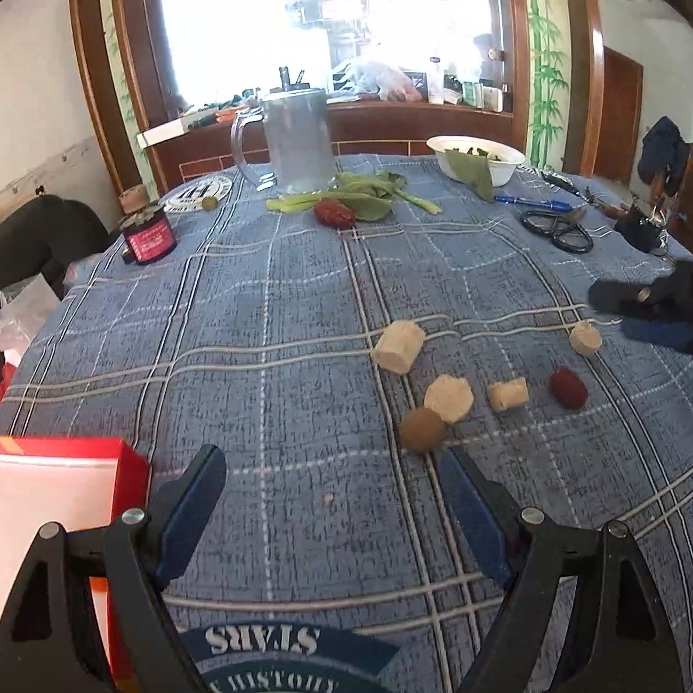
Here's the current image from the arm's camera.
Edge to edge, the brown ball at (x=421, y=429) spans 2.2 centimetres.
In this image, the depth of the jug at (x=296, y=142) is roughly 32.0 centimetres.
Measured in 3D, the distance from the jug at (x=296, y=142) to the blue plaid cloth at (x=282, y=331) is 25.4 centimetres.
